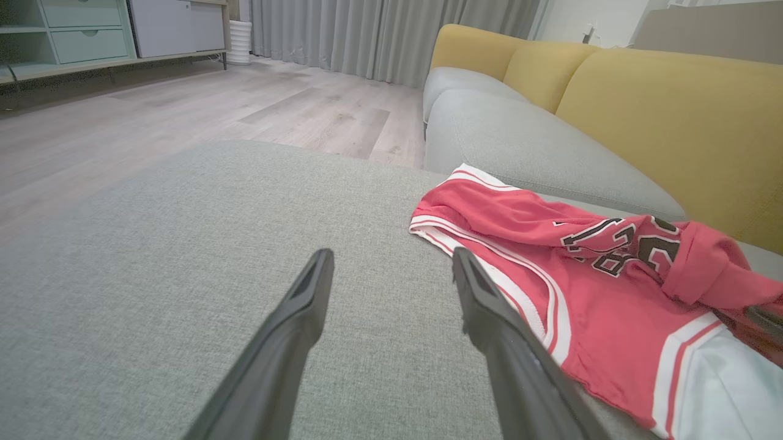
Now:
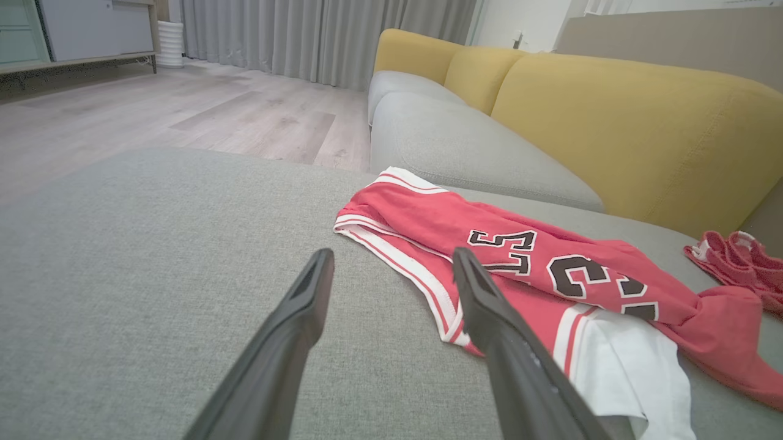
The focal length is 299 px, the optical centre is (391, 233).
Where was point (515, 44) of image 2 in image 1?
[585, 38]
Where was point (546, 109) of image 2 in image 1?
[622, 109]
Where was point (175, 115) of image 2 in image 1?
[242, 110]
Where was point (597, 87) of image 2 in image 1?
[686, 86]
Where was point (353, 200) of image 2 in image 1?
[426, 200]
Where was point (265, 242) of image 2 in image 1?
[344, 239]
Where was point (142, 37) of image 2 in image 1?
[215, 36]
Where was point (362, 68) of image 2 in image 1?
[418, 64]
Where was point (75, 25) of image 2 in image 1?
[158, 24]
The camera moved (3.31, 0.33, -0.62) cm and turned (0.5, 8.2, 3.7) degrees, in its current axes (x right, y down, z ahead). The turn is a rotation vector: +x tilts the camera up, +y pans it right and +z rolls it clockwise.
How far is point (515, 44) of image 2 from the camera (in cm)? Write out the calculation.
Same point in image 1: (585, 38)
Lens distortion: too large to triangulate
Estimated depth ≈ 209.5 cm
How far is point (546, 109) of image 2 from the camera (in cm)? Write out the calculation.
Same point in image 1: (622, 109)
Lens distortion: small
Without the rotation = (622, 109) rotated by (-0.5, -8.2, -3.7) degrees = (552, 111)
Shift in x = 552 - 546 = 6 px, too small to triangulate
Estimated depth ≈ 111.6 cm
